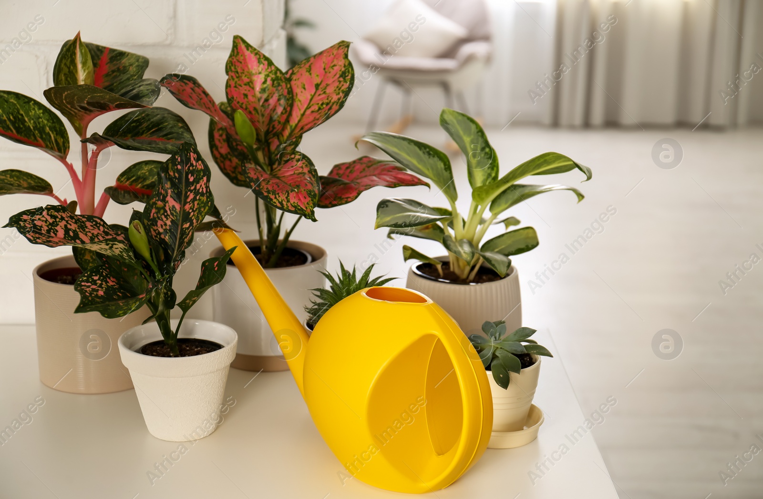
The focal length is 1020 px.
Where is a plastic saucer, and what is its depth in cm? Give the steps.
Pixel: (520, 433)
Edges: (488, 448), (542, 416)
Size in pixels = sqrt((542 - 488)^2 + (448 - 416)^2) = 63 px
Real size: about 6.3 cm
Distance from the camera = focal length * real size / size in pixels = 1020 * 6.3 / 63 = 102.0 cm
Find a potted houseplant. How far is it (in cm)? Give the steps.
Pixel: (279, 175)
Edges: (273, 369), (282, 72)
Size in pixels = sqrt((282 - 273)^2 + (369 - 72)^2) = 297 px
Real size: about 32.6 cm
Distance from the camera = focal length * real size / size in pixels = 1020 * 32.6 / 297 = 112.0 cm
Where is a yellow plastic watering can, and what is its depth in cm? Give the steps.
Pixel: (385, 382)
Edges: (215, 231), (474, 462)
Size in pixels = sqrt((474 - 215)^2 + (462 - 231)^2) = 347 px
Real size: about 31.9 cm
Distance from the camera = focal length * real size / size in pixels = 1020 * 31.9 / 347 = 93.8 cm
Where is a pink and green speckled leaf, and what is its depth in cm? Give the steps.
Pixel: (179, 201)
Edges: (169, 259), (193, 147)
Size in pixels = sqrt((193 - 169)^2 + (259 - 147)^2) = 115 px
Real size: about 11.2 cm
Distance from the camera = focal length * real size / size in pixels = 1020 * 11.2 / 115 = 99.3 cm
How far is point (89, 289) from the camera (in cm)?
94.5
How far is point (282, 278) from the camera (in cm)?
115.1
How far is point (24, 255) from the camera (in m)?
1.30
